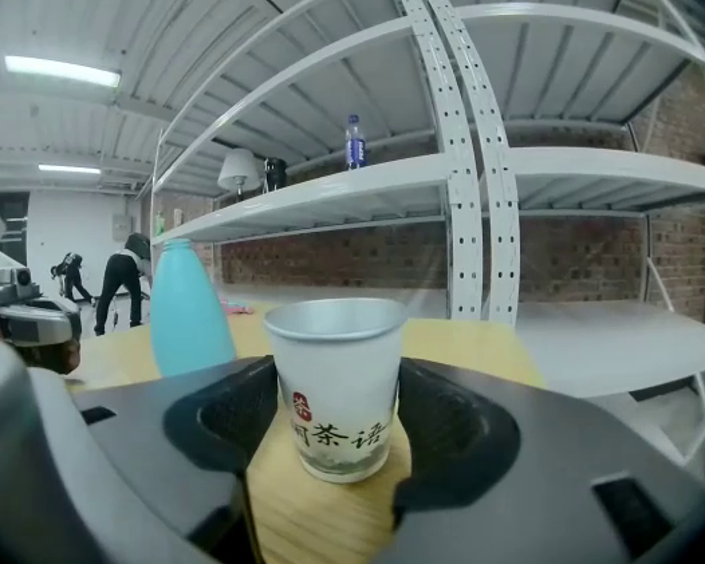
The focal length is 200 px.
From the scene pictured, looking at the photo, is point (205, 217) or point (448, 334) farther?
point (205, 217)

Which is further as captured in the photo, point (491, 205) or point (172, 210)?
point (172, 210)

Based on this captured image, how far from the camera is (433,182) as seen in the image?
1.074 feet

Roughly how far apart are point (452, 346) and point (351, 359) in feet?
0.726

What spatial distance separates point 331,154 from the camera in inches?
39.31

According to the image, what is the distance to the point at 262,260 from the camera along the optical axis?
1470mm

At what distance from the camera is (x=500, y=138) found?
0.259 m

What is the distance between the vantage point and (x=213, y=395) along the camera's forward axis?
0.180 ft

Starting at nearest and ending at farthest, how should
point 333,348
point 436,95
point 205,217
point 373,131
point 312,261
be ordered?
point 333,348 → point 436,95 → point 205,217 → point 373,131 → point 312,261

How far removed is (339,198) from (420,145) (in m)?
0.761

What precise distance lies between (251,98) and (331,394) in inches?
33.43

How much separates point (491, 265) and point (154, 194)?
2023mm

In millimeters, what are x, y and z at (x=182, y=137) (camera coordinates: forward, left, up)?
(1015, 1299, 1085)

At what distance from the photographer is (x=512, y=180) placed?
10.55 inches

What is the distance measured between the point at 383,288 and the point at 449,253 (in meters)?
0.362

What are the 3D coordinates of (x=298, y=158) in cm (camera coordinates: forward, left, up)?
(105.0, 32.1, 73.5)

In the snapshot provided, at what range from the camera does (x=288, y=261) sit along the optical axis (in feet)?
4.399

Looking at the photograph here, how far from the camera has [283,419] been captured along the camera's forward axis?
0.460 ft

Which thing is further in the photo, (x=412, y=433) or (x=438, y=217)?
(x=438, y=217)

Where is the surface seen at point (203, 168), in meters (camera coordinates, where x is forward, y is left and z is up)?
(0.926, 0.906, 0.675)

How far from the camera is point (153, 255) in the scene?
114.1 cm

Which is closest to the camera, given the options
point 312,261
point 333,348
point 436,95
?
point 333,348

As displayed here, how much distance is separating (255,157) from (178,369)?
1197 mm
